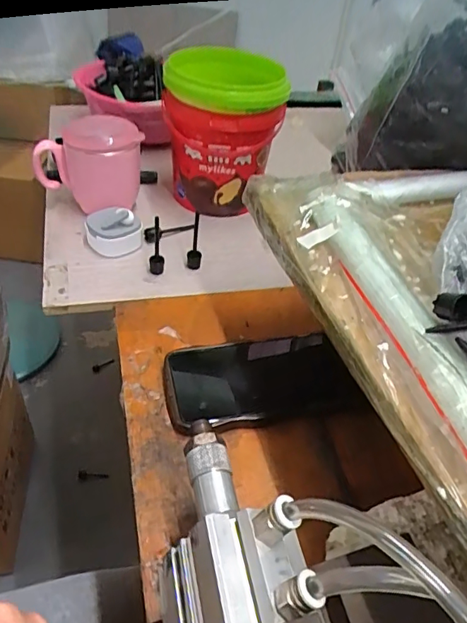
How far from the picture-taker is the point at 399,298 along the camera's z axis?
26.3 cm

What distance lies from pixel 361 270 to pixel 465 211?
73 millimetres

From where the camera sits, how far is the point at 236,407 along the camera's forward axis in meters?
0.37

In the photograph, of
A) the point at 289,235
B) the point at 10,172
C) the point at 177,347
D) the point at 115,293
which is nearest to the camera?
the point at 289,235

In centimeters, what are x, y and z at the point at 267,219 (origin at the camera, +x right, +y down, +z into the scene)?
(2.4, -6.5, 34.9)

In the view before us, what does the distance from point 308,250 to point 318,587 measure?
189 mm

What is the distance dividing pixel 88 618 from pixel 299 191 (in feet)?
1.43

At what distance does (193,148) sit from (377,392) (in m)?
0.38

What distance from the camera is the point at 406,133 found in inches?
17.33

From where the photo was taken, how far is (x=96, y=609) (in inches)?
18.83

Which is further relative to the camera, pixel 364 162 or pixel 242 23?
pixel 242 23

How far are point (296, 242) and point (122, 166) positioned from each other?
0.964 feet

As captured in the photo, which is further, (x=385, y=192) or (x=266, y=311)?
(x=266, y=311)

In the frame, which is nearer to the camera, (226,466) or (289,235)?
(226,466)

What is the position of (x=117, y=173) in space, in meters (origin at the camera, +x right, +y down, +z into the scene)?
(-0.132, -0.156, 0.560)

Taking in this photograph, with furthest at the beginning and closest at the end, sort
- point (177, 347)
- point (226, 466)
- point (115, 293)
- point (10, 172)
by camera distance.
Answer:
point (10, 172), point (115, 293), point (177, 347), point (226, 466)

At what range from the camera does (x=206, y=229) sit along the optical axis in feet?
1.82

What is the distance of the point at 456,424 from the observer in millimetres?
207

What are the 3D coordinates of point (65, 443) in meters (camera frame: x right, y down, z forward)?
(-0.375, 0.294, 1.110)

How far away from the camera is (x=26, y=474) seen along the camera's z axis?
897 mm

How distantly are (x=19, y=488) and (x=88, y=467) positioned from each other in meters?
0.21

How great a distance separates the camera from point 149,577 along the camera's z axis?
291 millimetres

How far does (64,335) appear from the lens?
1.44 metres
